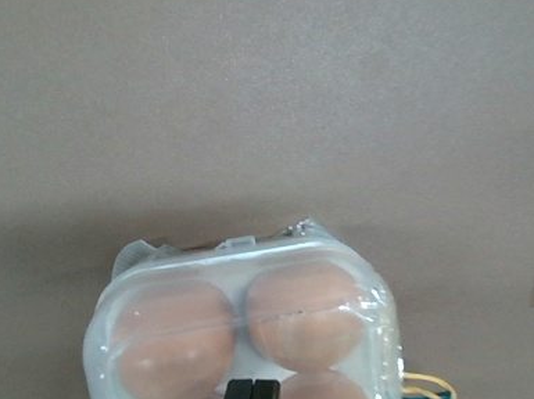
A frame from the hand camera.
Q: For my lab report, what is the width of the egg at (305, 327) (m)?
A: About 0.035 m.
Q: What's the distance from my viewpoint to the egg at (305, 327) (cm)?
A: 17.4 cm from the camera.
